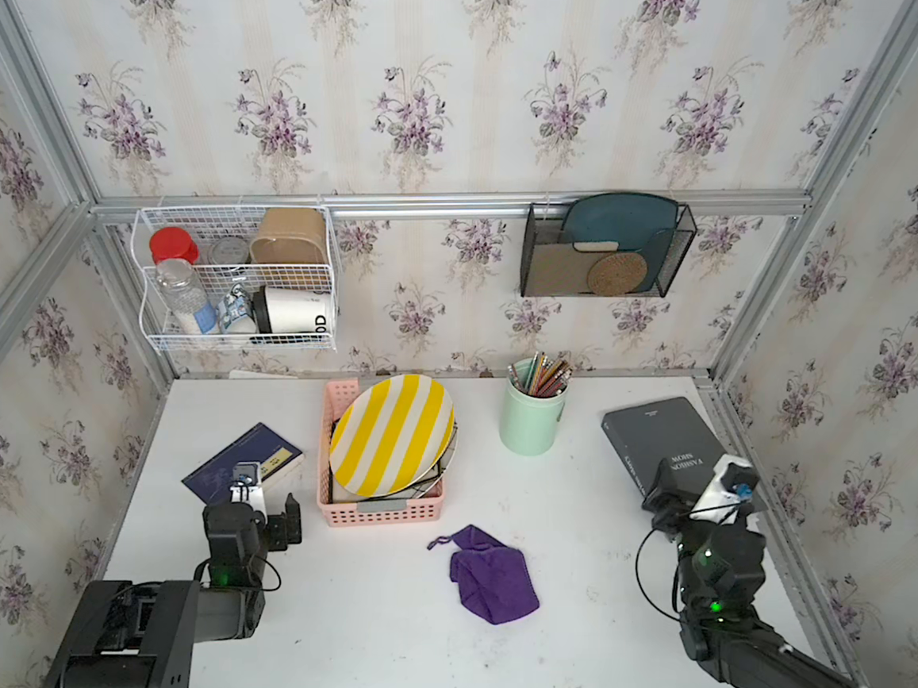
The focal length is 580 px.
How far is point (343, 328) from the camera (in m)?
1.196
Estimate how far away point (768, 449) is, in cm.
112.1
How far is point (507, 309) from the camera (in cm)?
116.7
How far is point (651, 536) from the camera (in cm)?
71.8
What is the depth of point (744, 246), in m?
1.046
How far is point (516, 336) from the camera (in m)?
1.214
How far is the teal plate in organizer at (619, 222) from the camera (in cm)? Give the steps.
Actual span ≈ 9.1 cm
Edges: (619, 193), (619, 251)
Span in pixels = 251 - 193 = 58 px
Distance from the camera = focal length * actual span / span in pixels = 580 * 9.1 / 58 = 91.0 cm
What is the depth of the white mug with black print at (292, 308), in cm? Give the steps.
Actual span ≈ 12.7 cm
Edges: (252, 308), (332, 308)
Span in pixels = 332 - 252 = 80 px
Distance from the camera = focal length * actual span / span in pixels = 580 * 12.7 / 80 = 92.1 cm
